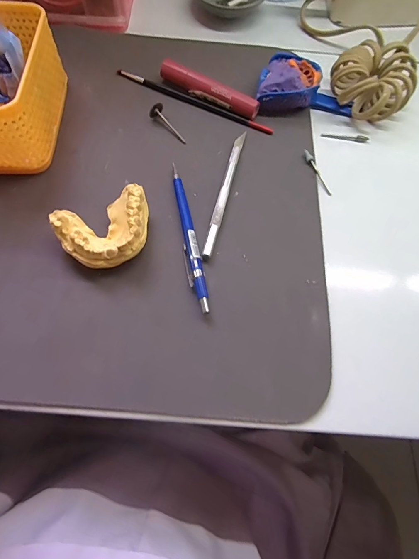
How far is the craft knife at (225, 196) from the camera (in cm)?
28.0
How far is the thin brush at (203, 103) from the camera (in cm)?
32.7
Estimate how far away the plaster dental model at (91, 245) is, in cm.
24.5
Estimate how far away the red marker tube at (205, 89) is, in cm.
32.2
